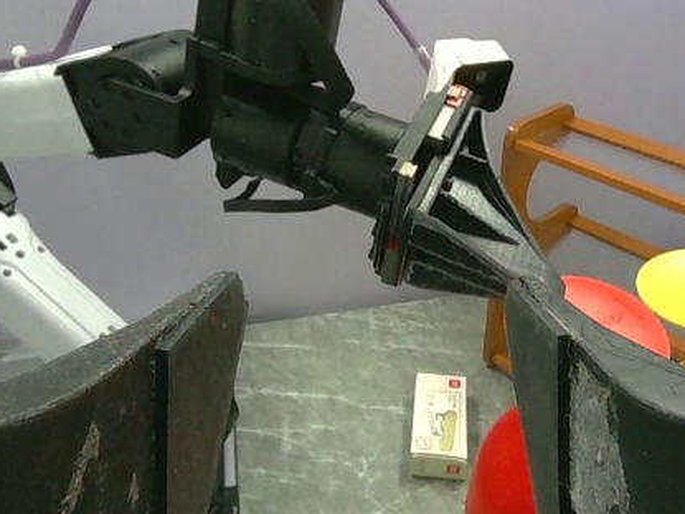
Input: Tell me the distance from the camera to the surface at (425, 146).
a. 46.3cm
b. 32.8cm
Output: b
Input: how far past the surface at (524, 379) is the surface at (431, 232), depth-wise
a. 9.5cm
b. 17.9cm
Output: b
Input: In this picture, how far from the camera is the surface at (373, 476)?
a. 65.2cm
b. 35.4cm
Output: a
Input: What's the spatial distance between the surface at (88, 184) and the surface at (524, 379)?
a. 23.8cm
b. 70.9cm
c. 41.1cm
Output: b
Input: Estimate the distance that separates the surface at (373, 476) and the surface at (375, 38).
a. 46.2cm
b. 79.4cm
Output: a
